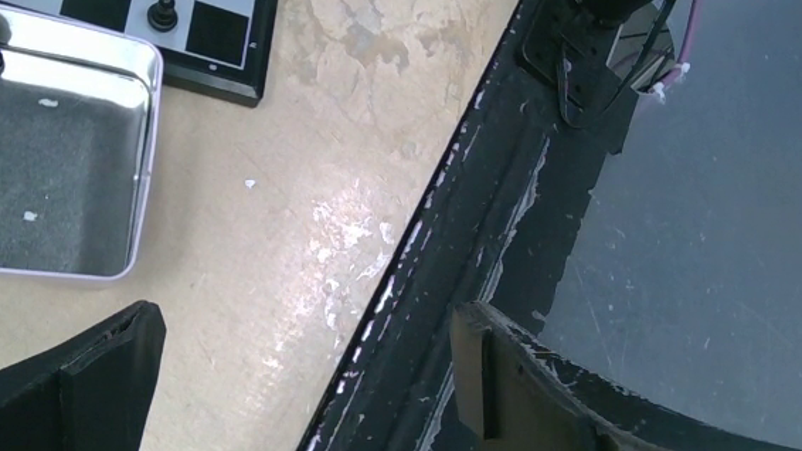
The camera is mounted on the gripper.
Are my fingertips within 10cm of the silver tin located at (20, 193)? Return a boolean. False
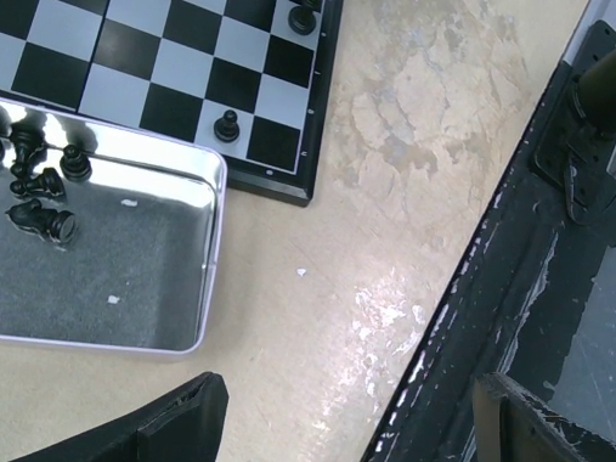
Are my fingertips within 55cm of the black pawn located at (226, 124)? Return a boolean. True
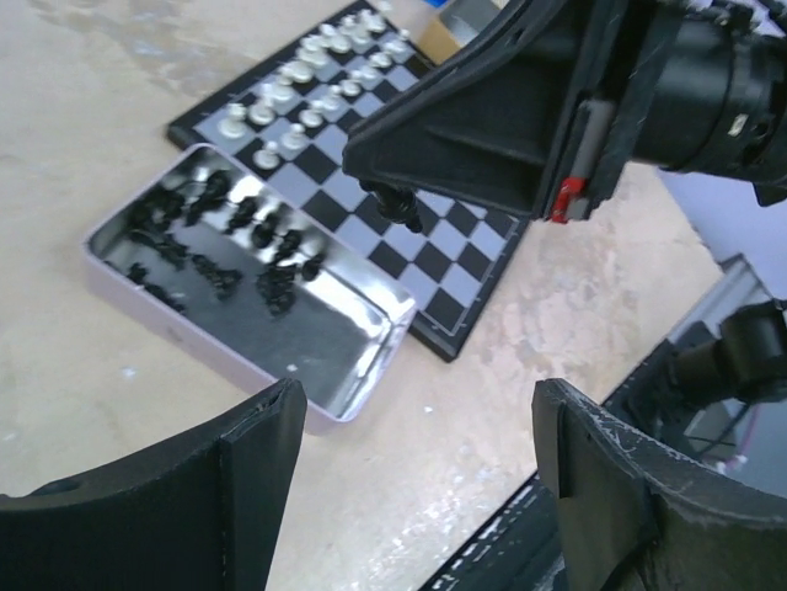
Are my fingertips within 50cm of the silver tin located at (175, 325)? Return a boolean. True
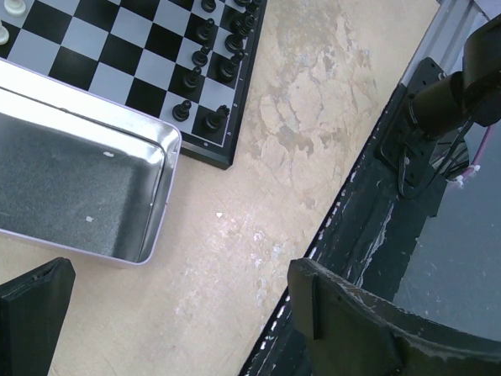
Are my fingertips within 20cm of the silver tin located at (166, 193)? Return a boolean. True
